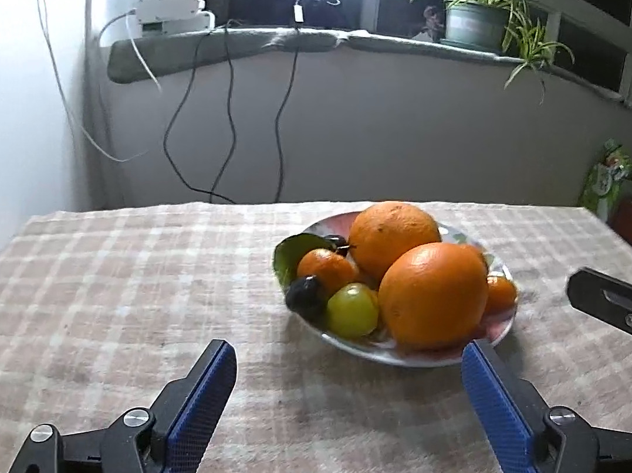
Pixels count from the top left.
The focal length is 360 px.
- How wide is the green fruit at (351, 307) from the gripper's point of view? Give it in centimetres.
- about 3.1 cm
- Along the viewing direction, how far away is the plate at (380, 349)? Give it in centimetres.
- about 20.9 cm
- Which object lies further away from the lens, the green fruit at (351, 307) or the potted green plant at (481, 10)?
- the potted green plant
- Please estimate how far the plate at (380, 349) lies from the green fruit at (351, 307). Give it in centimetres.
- about 3.1 cm
